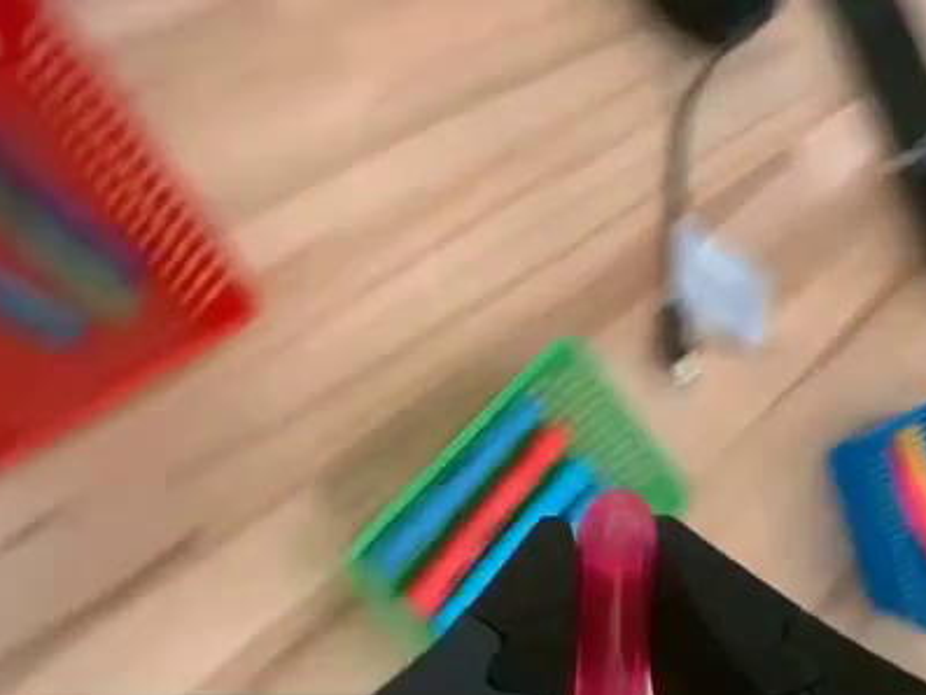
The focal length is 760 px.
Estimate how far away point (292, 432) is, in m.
0.353
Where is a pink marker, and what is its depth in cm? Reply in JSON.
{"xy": [619, 532], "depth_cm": 9.6}
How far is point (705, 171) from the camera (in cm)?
50.4
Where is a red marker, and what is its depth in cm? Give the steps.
Location: (463, 549)
Endpoints: (416, 607), (561, 428)
Span in pixels = √((561 − 416)² + (607 − 428)²) = 230 px
Actual span ≈ 11.9 cm
Depth = focal length × actual span / span in pixels = 760 × 11.9 / 230 = 39.3 cm
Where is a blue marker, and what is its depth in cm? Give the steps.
Location: (572, 479)
Endpoints: (437, 612), (589, 465)
Span in pixels = √((589 − 437)² + (612 − 465)²) = 211 px
Actual span ≈ 11.3 cm
Depth = focal length × actual span / span in pixels = 760 × 11.3 / 211 = 40.7 cm
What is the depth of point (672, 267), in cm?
47.5
